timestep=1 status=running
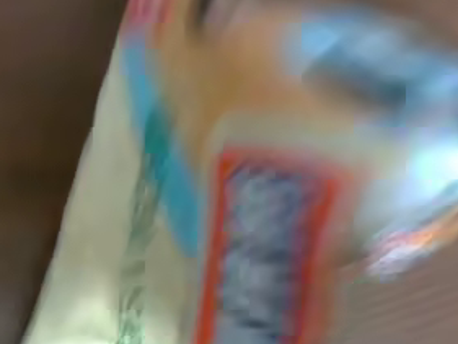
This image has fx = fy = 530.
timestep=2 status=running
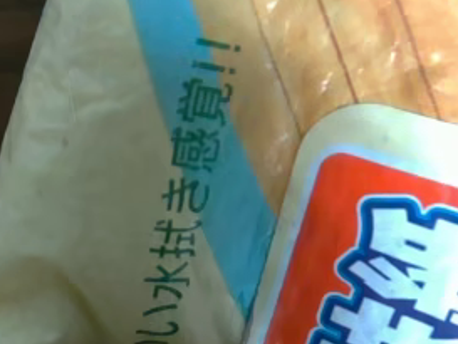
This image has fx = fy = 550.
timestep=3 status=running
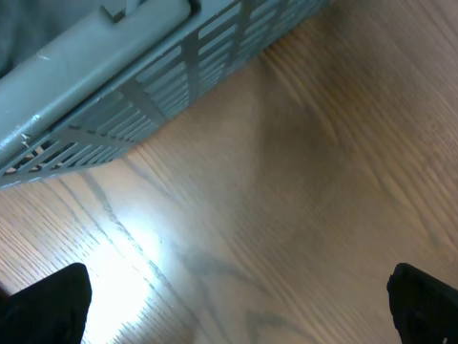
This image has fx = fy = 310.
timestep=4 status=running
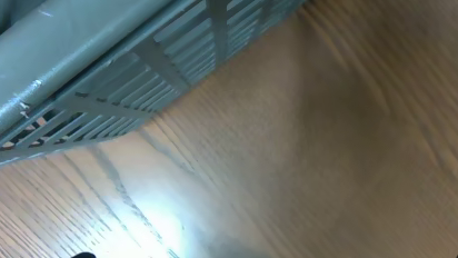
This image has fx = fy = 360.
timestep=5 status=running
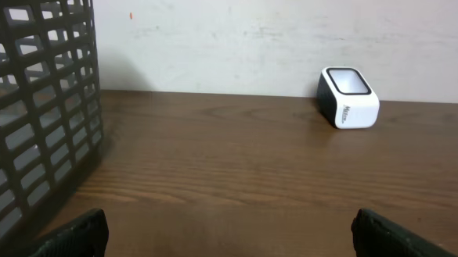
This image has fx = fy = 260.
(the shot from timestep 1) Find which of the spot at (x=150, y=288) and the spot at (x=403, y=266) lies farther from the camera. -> the spot at (x=403, y=266)
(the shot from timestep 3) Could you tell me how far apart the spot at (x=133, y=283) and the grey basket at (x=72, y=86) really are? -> 0.299 meters
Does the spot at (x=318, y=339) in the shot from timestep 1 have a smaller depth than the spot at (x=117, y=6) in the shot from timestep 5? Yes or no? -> yes
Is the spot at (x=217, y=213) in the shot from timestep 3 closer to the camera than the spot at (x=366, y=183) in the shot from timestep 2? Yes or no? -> no
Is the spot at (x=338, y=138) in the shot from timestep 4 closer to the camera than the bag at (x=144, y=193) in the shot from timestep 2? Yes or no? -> no
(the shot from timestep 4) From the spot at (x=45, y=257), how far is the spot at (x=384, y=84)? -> 0.379 meters
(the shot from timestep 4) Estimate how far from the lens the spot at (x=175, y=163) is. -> 0.364 meters
